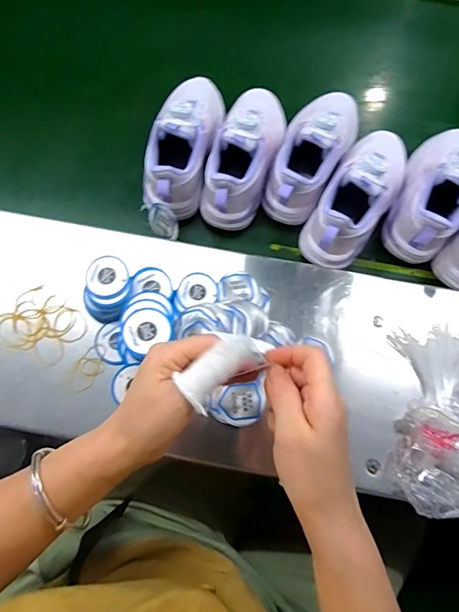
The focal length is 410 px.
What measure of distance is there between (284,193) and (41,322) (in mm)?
308

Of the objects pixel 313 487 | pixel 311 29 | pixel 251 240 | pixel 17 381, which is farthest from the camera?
pixel 311 29

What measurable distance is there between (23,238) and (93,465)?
1.010ft

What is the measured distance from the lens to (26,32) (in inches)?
28.24

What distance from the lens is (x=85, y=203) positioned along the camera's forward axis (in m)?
0.538

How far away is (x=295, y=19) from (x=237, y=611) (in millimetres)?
843

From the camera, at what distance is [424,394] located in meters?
0.458

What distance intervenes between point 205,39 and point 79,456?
706 millimetres

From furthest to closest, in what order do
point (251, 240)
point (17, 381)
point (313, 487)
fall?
point (251, 240), point (17, 381), point (313, 487)

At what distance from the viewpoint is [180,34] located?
692 mm

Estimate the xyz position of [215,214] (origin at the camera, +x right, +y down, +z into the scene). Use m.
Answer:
(-0.018, -0.115, 0.504)

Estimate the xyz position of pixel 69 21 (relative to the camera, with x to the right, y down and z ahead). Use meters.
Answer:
(-0.292, -0.517, 0.700)

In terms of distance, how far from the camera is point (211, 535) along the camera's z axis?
52.3 centimetres

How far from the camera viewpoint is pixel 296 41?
0.692 metres

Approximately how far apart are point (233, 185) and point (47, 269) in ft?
0.780

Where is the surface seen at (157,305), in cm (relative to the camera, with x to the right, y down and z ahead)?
(-7.4, -0.2, 42.0)

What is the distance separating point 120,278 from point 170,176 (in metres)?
0.128

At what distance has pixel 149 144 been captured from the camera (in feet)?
1.564

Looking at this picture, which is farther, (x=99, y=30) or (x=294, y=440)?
(x=99, y=30)

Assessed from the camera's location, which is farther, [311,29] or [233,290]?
[311,29]

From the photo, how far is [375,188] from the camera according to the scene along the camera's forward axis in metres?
0.445

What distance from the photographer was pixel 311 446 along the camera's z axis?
0.278 meters

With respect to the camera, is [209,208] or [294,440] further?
[209,208]
